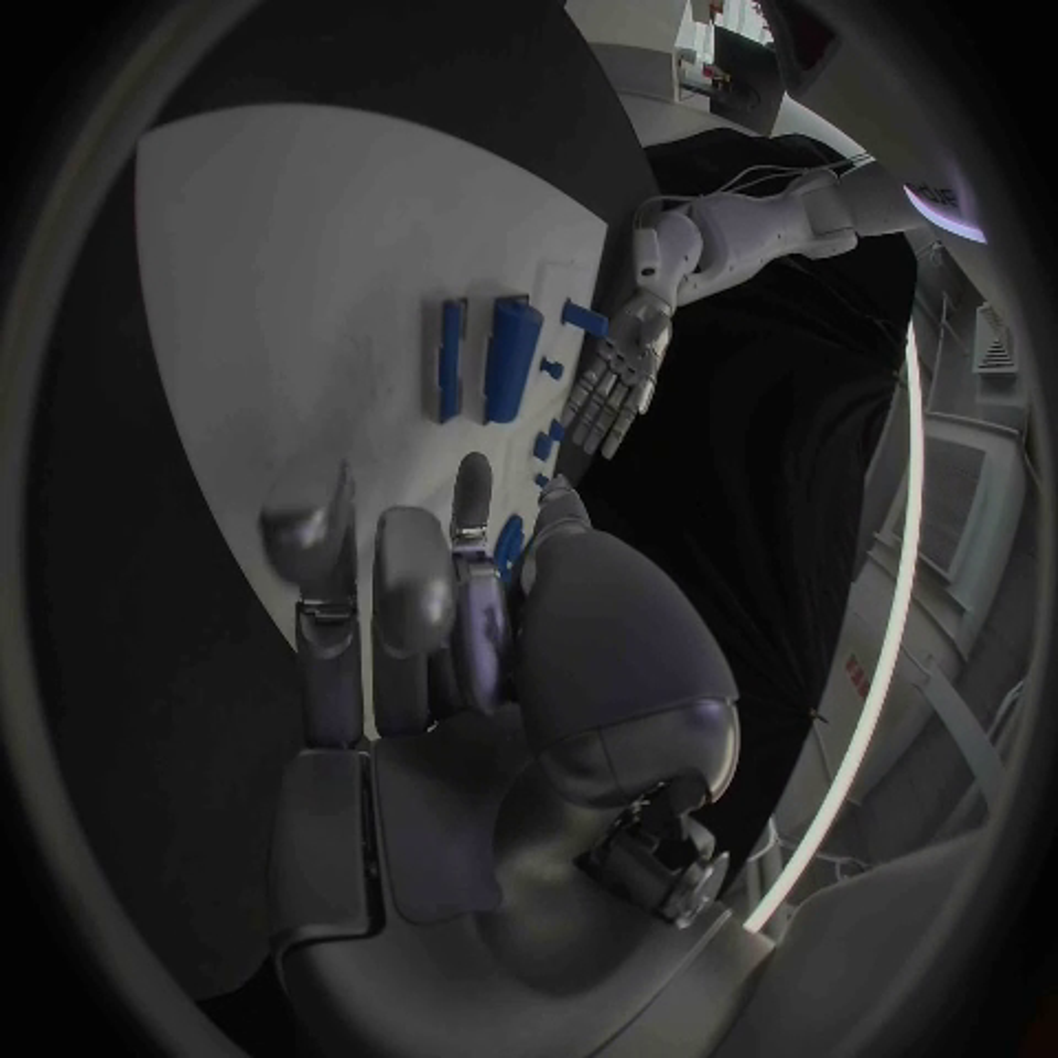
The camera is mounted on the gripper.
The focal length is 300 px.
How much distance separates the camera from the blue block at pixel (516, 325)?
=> 16.6 cm.
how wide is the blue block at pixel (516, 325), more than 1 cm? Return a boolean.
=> True
